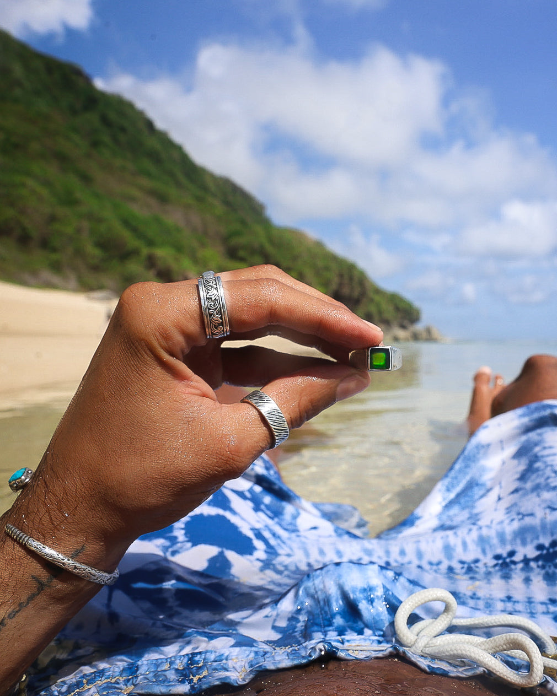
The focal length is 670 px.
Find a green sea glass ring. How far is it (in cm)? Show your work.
Pixel: (377, 359)
Opposite edges: (350, 359), (402, 359)
Size in pixels = 402 - 350 = 52 px
True size ≈ 2.1 cm
Depth = focal length · true size / size in pixels = 670 · 2.1 / 52 = 27.1 cm
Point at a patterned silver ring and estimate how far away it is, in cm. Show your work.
Pixel: (213, 306)
Opposite edges: (207, 270), (219, 338)
Size in pixels = √((219 - 207)² + (338 - 270)²) = 69 px
True size ≈ 2.6 cm
Depth = focal length · true size / size in pixels = 670 · 2.6 / 69 = 25.2 cm
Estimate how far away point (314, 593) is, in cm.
32.5
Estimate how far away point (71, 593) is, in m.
0.272
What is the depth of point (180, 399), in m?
0.261
